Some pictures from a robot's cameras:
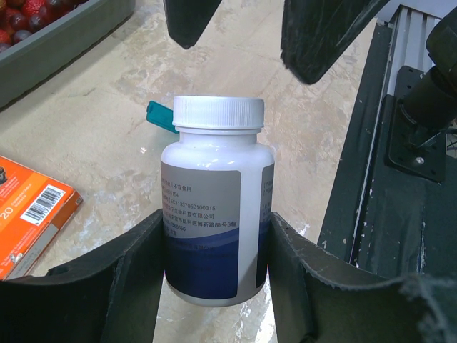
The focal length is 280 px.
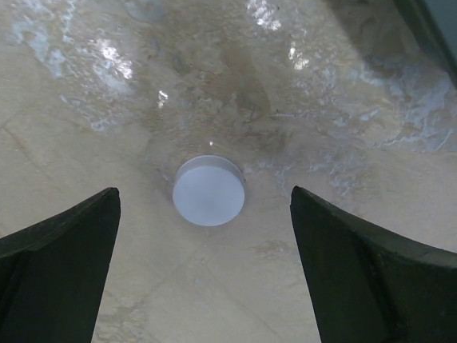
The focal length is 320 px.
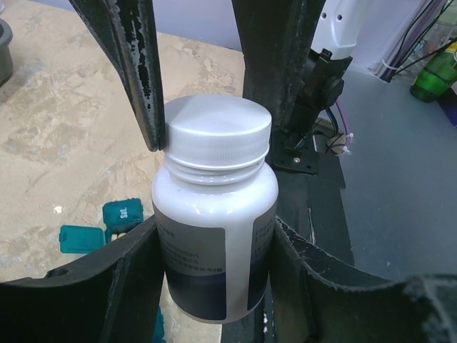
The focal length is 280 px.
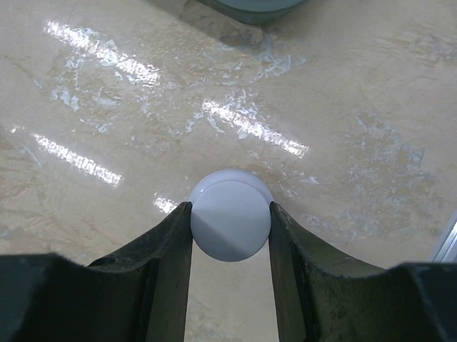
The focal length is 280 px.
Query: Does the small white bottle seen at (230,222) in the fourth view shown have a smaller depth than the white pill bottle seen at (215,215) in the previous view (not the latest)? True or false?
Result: False
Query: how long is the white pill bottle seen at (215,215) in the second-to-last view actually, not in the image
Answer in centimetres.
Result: Roughly 9.7 cm
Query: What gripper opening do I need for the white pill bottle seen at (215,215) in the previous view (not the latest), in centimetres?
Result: Roughly 4.6 cm
